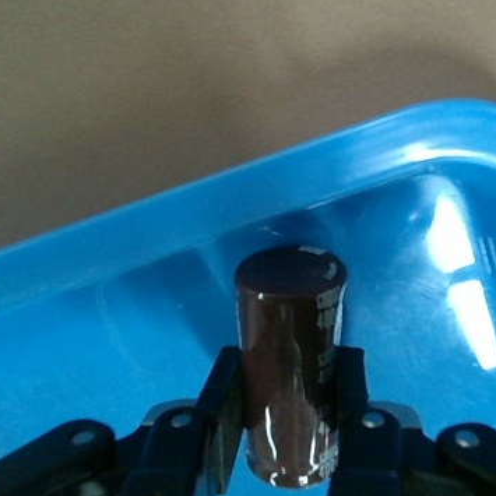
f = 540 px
the capacitor at (289, 363) span ... 6.3 cm
camera depth of the capacitor at (289, 363) ... 13.3 cm
the capacitor at (289, 363) width across ... 2.3 cm
